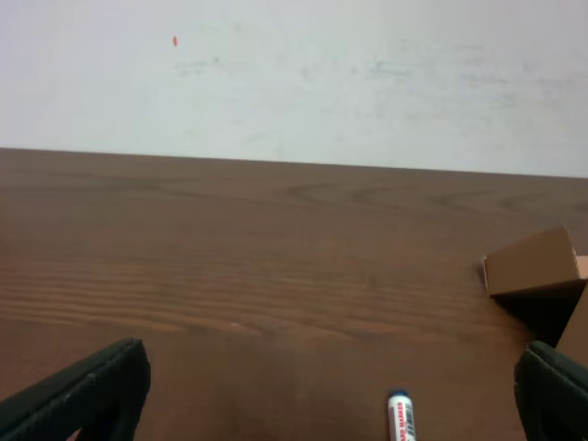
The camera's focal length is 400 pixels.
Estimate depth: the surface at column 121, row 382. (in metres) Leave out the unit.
0.088
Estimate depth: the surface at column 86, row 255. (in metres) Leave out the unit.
0.420
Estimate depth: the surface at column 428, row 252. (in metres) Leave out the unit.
0.422
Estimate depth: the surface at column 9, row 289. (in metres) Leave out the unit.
0.375
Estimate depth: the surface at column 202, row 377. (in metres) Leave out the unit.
0.290
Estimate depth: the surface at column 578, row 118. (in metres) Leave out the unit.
0.546
